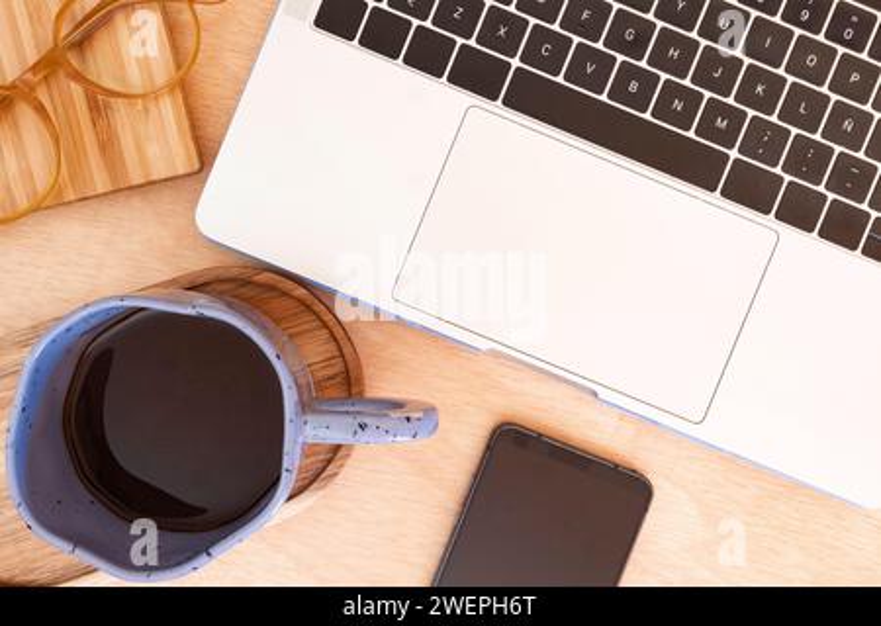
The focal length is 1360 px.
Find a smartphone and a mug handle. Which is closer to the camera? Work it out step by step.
Smartphone: at (545, 517), depth ≈ 56.5 cm
Mug handle: at (369, 421), depth ≈ 45.4 cm
Depths: 45.4 < 56.5
Closer to the camera: mug handle
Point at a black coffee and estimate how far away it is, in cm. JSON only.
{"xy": [175, 421], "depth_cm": 52.2}
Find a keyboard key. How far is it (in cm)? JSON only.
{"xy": [615, 130], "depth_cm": 53.0}
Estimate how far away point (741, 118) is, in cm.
52.8
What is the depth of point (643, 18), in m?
0.524
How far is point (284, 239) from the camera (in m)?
0.533
